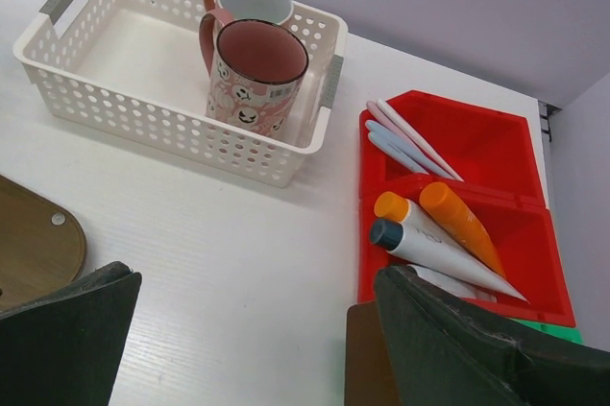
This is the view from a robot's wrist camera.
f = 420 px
Tell me how far into the scene the maroon mug at pixel (256, 72) sits, measured from the camera.
~36.0 cm.
distance left right from fingers to the basket at pixel (147, 115)?
10.7 cm to the left.
how far do the fingers have to go forward to get to the basket at pixel (147, 115)
~24.7 cm.
